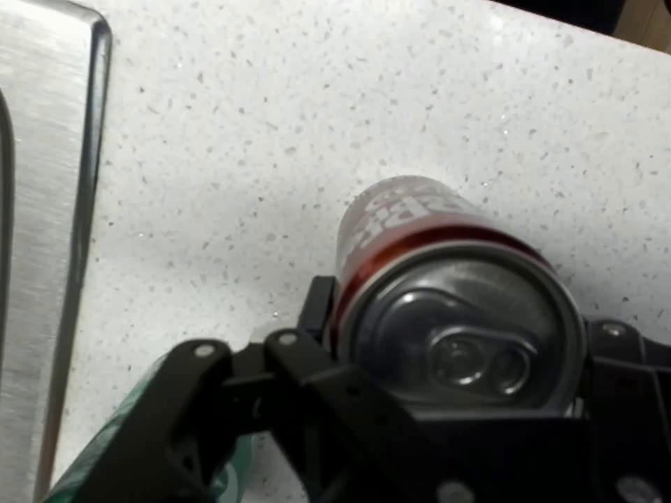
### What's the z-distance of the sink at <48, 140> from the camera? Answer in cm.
20.3 cm

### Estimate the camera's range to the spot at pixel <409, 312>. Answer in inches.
5.1 in

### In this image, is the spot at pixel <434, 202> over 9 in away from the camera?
no

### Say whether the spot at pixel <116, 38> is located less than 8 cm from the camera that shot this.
no

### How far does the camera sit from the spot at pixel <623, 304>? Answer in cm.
21.7 cm

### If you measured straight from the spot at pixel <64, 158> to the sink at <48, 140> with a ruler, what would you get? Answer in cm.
0.9 cm

